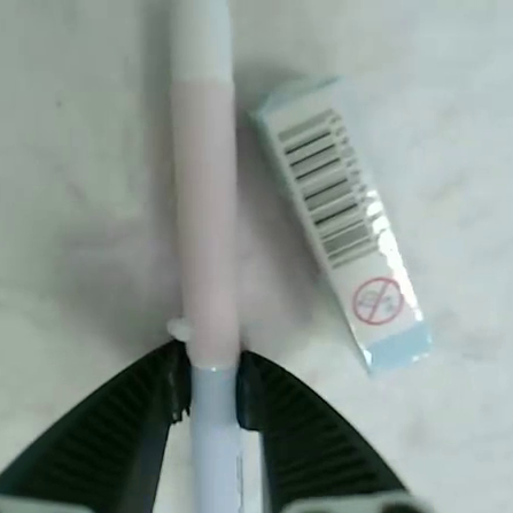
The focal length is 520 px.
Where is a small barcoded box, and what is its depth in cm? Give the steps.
Location: (346, 219)
Endpoints: (289, 88), (407, 363)
Size in pixels = √((407 - 289)² + (363 - 88)²) = 299 px
Real size ≈ 6.1 cm
Distance from the camera = focal length × real size / size in pixels = 520 × 6.1 / 299 = 10.6 cm
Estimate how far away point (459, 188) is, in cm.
10.8
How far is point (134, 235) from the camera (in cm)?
10.8
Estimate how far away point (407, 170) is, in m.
0.11
